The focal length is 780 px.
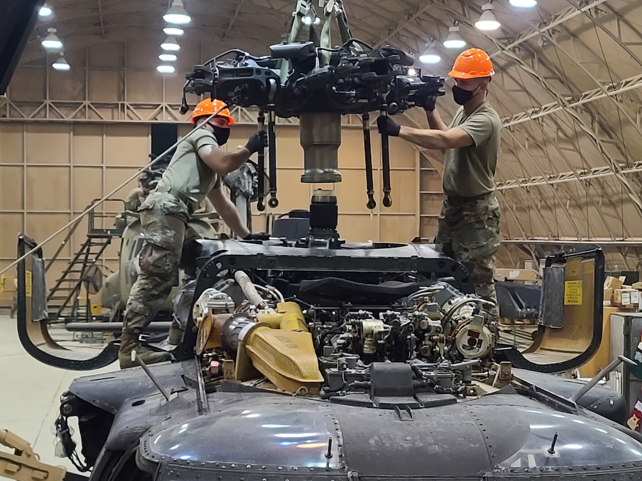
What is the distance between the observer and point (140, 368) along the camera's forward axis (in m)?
5.06

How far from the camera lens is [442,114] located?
24.0 metres

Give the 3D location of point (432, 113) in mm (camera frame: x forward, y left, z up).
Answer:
(6109, -873, 993)

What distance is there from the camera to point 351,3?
20.0 m

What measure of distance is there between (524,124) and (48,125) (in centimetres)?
1489

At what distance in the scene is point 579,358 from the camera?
5230 mm

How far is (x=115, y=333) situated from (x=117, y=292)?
5463 mm

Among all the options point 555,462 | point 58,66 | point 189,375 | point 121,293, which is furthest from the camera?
point 58,66

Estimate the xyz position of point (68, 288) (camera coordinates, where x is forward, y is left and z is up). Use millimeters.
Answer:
(21312, 6872, -1310)

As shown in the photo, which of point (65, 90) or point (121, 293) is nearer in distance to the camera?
point (121, 293)

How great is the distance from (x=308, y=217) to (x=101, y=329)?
2.27 metres

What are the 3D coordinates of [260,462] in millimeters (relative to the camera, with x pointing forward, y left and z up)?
(2904, 225, -825)

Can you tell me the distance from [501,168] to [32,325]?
1952 cm

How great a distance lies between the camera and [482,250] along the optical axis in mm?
5949

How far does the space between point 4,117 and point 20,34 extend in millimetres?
23028

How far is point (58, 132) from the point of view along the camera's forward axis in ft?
82.8

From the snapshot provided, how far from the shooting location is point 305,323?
4359 millimetres

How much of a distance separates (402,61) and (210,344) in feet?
7.71

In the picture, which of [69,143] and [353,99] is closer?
[353,99]

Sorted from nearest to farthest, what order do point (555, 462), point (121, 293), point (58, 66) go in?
point (555, 462) → point (121, 293) → point (58, 66)

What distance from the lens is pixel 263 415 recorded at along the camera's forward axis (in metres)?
3.19

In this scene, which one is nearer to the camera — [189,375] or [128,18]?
[189,375]

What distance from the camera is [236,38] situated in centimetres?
2612
